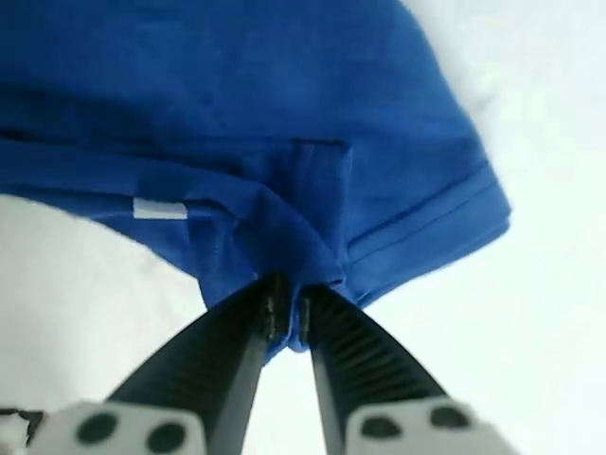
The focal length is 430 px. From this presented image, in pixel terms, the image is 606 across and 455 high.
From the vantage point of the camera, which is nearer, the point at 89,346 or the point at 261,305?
the point at 261,305

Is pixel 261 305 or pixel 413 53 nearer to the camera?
pixel 261 305

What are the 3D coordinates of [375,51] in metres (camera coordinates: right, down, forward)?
(0.019, -0.055, 0.133)

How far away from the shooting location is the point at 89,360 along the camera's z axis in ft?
0.74

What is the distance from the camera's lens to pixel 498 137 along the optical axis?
0.16m

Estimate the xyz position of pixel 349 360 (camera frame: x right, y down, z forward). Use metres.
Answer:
(0.008, 0.030, 0.095)

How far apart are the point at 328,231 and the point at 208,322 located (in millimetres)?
56

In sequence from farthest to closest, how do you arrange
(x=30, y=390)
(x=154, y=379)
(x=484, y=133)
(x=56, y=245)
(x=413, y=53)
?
(x=30, y=390), (x=56, y=245), (x=484, y=133), (x=413, y=53), (x=154, y=379)

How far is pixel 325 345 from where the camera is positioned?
100mm

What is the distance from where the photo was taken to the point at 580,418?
0.23m

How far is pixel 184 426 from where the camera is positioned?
7.2cm

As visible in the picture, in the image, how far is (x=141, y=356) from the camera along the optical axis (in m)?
0.22

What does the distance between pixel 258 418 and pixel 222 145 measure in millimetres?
162

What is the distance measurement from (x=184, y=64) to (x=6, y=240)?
12.7 cm

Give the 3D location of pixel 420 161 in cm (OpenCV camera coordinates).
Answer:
(3.7, -2.3, 14.7)

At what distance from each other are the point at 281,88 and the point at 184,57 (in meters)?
0.03

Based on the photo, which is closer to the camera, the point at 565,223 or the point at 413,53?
the point at 413,53

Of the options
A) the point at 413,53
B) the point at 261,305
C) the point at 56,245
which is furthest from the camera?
the point at 56,245

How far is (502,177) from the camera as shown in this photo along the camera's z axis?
0.17 metres

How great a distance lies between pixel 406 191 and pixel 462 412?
8.8 cm

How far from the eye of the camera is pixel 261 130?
0.484ft

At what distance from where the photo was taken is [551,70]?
0.15m
